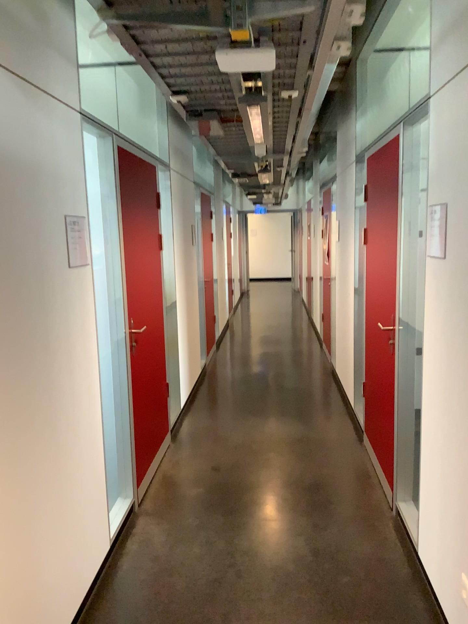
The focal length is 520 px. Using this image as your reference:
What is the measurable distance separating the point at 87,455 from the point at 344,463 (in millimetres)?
1966

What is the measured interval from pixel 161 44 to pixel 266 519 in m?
2.44

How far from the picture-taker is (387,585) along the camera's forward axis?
2.38m

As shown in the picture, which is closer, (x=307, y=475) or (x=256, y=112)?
(x=256, y=112)

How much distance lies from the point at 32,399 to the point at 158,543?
138 centimetres

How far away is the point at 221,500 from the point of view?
317cm

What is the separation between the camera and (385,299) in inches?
122

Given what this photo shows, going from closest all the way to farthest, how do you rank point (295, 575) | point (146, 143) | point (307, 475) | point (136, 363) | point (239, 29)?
point (239, 29), point (295, 575), point (136, 363), point (307, 475), point (146, 143)

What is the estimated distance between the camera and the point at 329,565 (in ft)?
8.28

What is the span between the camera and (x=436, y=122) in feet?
6.71

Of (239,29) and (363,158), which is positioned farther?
(363,158)

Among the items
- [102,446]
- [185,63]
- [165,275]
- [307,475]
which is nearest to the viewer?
[185,63]

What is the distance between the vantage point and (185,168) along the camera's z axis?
4762mm

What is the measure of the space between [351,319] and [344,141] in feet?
5.08

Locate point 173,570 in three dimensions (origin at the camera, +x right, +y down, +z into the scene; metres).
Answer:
(-0.29, 1.29, 2.52)

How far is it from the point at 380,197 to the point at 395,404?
1.22 meters

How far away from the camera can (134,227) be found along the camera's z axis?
3160 millimetres

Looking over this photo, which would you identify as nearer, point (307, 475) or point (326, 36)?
point (326, 36)

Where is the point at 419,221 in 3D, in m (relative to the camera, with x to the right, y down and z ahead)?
(0.86, -0.38, 2.39)

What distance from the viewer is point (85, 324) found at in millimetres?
2299

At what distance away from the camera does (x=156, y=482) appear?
3395mm

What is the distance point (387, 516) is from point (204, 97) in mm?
2487

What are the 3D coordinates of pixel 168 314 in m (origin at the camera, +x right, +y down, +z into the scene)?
(-0.51, 0.07, 4.09)
